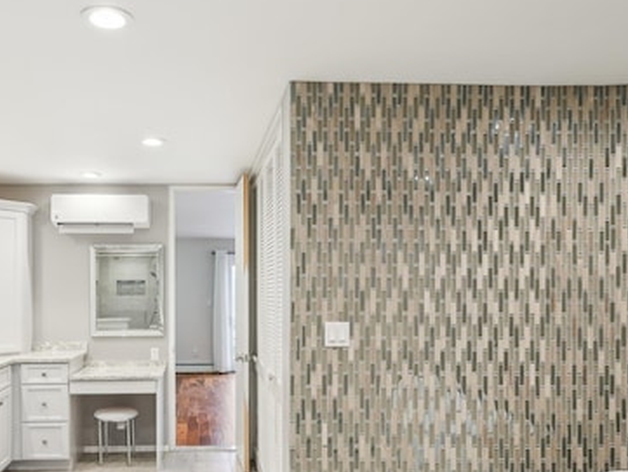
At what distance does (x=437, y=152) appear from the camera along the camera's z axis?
2.69 metres

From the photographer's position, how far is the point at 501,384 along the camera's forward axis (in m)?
2.65

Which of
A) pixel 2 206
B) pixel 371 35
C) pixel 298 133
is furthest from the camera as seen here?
pixel 2 206

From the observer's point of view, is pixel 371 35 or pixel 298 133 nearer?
pixel 371 35

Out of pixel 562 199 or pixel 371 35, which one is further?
pixel 562 199

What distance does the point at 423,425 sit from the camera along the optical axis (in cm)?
255

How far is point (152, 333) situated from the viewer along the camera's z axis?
4.56 metres

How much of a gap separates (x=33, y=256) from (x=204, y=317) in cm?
495

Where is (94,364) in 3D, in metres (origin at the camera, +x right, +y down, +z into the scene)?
(-1.94, 1.14, 4.38)

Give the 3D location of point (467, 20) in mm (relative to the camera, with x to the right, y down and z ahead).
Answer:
(516, -750, 2096)

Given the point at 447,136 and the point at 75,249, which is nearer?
the point at 447,136

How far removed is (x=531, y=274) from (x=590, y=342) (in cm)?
43

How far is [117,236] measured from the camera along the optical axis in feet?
14.9

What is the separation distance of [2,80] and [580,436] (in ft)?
10.3

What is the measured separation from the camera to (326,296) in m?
2.51

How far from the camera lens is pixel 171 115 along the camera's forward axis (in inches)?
113

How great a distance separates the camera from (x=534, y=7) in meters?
2.05

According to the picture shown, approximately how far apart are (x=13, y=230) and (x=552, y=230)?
3.78m

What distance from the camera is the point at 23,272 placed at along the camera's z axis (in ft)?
13.3

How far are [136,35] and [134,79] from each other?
0.41 meters

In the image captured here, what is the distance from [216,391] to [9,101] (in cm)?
572

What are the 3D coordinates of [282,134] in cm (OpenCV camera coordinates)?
(-17, -50, 277)

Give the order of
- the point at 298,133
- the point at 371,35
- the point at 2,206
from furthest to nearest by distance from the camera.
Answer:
the point at 2,206
the point at 298,133
the point at 371,35
